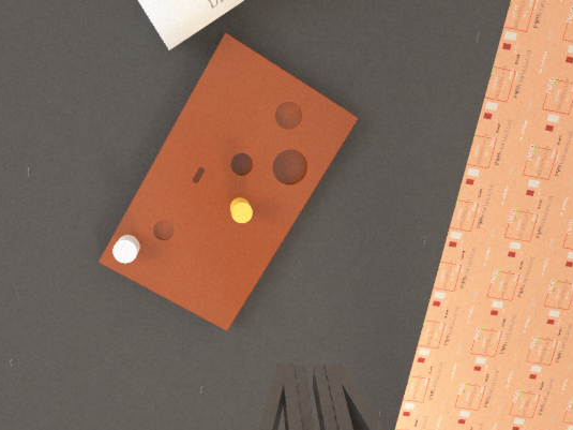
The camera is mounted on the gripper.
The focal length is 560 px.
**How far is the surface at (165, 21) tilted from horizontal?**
38°

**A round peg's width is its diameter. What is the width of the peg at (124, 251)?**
0.8 inches

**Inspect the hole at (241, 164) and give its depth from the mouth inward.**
0.5 inches

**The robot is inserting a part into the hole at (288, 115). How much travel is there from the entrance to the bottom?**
0.2 inches

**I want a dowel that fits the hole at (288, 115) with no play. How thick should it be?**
0.9 inches

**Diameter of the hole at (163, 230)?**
0.7 inches

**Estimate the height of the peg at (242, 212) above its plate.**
1.1 inches

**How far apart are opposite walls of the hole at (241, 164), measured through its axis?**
0.7 inches

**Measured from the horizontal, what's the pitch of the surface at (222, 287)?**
0°

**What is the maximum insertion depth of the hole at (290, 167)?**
0.5 inches

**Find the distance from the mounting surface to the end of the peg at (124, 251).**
0.8 inches

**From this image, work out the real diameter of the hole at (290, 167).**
1.2 inches

